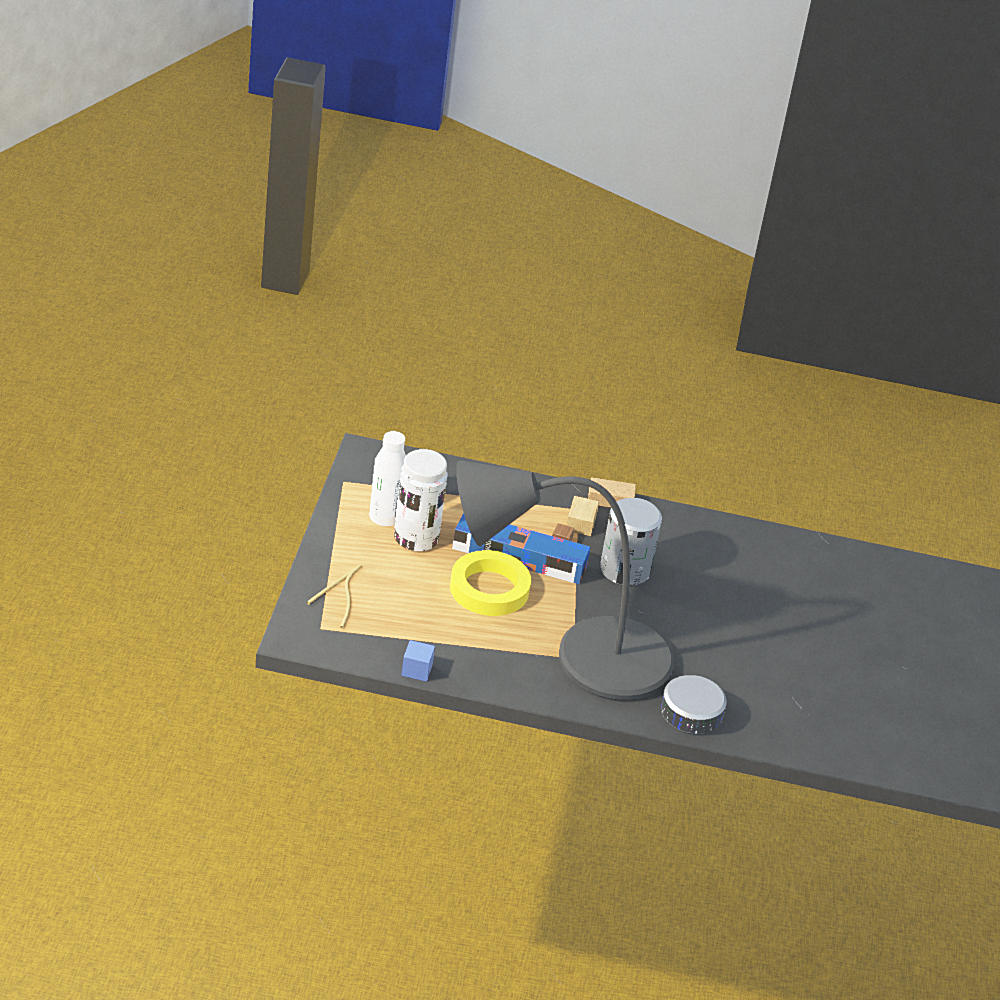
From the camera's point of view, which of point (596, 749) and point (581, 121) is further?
point (581, 121)

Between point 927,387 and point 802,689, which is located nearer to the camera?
point 802,689

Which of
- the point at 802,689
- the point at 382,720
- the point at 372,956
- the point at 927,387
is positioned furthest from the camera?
the point at 927,387

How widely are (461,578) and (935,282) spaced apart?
7.334ft

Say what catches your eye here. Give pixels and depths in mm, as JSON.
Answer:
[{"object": "block", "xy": [563, 532], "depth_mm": 3420}]

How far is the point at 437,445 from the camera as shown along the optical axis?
5.011 metres

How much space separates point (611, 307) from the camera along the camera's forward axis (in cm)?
549.6

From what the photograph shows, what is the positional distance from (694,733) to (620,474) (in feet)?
6.212

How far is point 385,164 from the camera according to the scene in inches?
231.20

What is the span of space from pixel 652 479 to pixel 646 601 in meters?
1.667

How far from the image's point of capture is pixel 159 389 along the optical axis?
504.9 centimetres

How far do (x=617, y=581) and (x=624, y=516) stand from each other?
0.105m

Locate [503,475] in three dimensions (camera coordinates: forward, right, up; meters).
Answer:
(3.032, 0.005, 0.032)

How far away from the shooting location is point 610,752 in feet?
14.285

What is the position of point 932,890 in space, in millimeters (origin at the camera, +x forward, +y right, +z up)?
(4180, 770, -695)

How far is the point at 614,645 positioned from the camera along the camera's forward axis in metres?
3.247

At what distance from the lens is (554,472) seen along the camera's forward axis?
498.6cm

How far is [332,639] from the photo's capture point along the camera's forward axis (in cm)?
321.6
